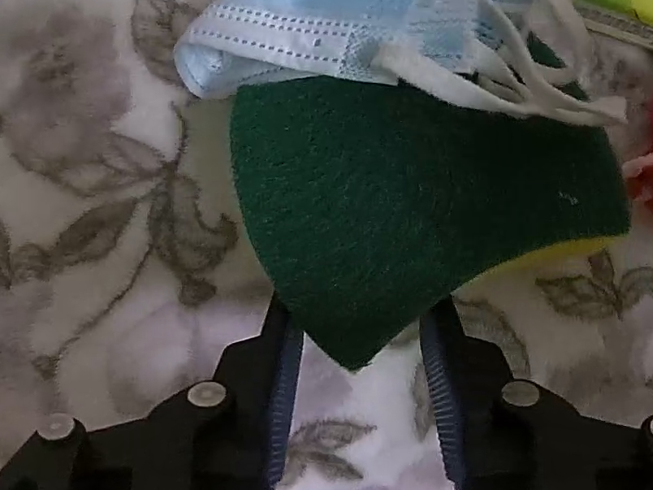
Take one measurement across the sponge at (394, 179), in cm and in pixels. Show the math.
Actual span ≈ 6.9 cm
Endpoints: (255, 250), (516, 118)
Span in the image = sqrt((516 - 255)^2 + (250 - 118)^2) = 292 px
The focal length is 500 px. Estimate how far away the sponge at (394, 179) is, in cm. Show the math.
Distance = focal length * actual span / span in the image = 500 * 6.9 / 292 = 11.8 cm
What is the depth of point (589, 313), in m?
0.145
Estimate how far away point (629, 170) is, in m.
0.137
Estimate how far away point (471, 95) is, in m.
0.106
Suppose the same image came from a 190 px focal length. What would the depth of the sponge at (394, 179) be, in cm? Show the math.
Distance = focal length * actual span / span in the image = 190 * 6.9 / 292 = 4.5 cm
